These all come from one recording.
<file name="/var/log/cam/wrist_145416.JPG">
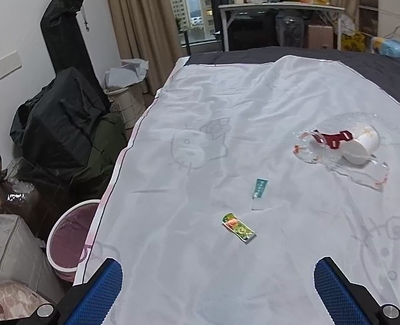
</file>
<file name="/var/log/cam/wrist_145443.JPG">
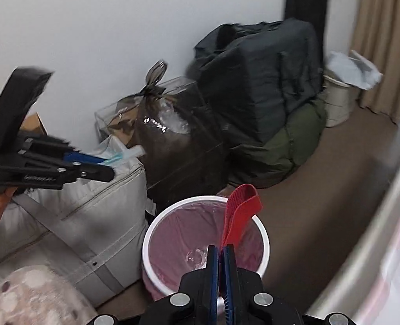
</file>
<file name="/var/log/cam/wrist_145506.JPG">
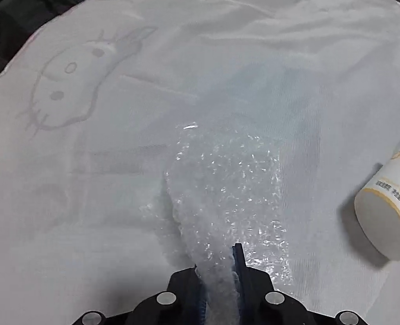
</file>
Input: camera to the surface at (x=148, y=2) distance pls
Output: 30.5 cm.
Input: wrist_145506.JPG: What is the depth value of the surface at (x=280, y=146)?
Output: 16.4 cm.
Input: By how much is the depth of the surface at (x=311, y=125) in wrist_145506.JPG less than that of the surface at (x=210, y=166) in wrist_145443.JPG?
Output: 62.9 cm.
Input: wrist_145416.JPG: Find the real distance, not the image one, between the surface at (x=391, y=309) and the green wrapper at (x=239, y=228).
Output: 25.7 cm.
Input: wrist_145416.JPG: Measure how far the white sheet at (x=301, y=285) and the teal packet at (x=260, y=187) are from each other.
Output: 16.8 cm.
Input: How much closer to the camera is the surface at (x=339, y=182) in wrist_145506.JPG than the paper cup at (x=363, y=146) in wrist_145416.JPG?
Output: 18.6 cm.
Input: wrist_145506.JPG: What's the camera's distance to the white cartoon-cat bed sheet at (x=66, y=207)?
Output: 15.6 cm.
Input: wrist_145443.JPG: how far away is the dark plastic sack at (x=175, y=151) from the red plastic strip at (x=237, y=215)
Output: 53.3 cm.
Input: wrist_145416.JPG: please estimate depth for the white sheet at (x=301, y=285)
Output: 22.5 cm.
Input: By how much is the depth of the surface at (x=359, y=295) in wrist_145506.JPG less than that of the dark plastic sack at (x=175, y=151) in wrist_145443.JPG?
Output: 55.8 cm.
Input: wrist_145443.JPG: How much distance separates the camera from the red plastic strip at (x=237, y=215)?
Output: 14.2 cm.
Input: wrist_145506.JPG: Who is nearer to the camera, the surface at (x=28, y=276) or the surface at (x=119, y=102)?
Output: The surface at (x=28, y=276).
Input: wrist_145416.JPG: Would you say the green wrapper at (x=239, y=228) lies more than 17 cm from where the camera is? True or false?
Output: True.
